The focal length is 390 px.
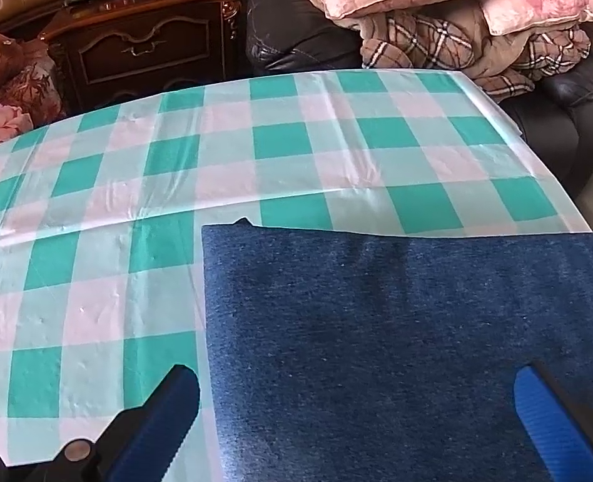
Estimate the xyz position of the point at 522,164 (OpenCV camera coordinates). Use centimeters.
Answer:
(24.2, -8.7, 36.3)

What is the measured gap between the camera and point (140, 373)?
239 millimetres

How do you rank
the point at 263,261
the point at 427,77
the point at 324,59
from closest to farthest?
the point at 263,261
the point at 427,77
the point at 324,59

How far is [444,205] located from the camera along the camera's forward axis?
1.064 ft

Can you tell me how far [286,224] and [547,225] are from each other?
0.243 m

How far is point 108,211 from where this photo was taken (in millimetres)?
330

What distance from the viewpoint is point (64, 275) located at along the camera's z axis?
0.288m

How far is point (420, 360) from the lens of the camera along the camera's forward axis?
202 mm

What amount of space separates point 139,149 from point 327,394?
0.318m

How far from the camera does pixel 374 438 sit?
17.8 centimetres

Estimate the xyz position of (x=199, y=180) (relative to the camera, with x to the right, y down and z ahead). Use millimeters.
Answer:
(-91, -56, 349)

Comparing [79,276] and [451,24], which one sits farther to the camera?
[451,24]

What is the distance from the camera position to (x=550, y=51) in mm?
616

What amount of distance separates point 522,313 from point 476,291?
0.034 m

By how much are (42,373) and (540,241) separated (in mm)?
376

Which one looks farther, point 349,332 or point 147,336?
point 147,336

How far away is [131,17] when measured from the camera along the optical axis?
812mm

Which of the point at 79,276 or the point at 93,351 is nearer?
the point at 93,351

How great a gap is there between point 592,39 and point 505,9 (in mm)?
420

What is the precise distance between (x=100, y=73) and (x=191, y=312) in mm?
940

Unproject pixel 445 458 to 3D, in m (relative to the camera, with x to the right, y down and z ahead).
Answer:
(0.074, 0.114, 0.167)

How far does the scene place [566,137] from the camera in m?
0.709

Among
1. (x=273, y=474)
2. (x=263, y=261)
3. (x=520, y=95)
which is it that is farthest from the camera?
(x=520, y=95)
